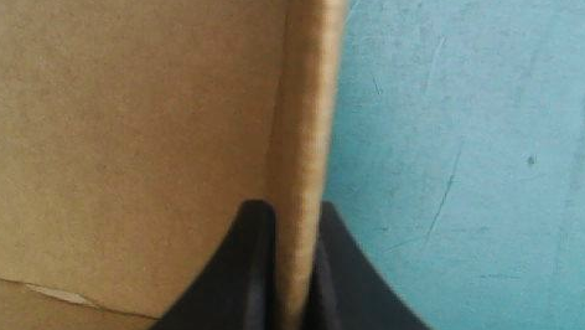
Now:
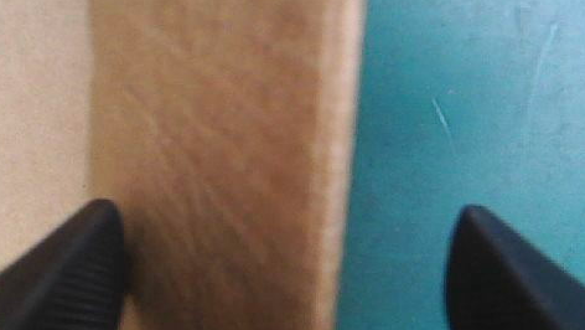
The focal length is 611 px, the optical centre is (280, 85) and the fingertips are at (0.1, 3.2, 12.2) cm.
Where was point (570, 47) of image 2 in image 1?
[450, 52]
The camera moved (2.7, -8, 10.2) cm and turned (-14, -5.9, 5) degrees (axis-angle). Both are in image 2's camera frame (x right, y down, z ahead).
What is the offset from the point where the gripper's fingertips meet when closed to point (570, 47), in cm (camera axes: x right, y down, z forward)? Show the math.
Same point in image 1: (450, 52)
Lens distortion: small
Corrected for the turn = (450, 52) rotated by (14, 5.9, -5) degrees = (520, -126)
Disparity in y = -126 - 47 = -173 px
Pixels from centre = -126 - 85 = -211 px
Depth = (focal length * move down - pixels from centre * move ahead) / disparity = (611 * (-8) - (-211) * 10.2) / (-173) = (-4888 - (-2152.2)) / (-173) = -2735.8 / (-173) = 15.8 cm
Right of the camera = (x - centre x) * depth / focal length = (570 - 280) * 15.8 / 611 = 7.5 cm
Down from the camera = (y - centre y) * depth / focal length = (47 - 85) * 15.8 / 611 = -1.0 cm
Offset = (right, down, depth) - fingertips = (7.5, -1.0, 15.8) - (0.1, 3.2, 12.2) = (7.4, -4.2, 3.6) cm
If I closed now, would that point be between the fingertips? no
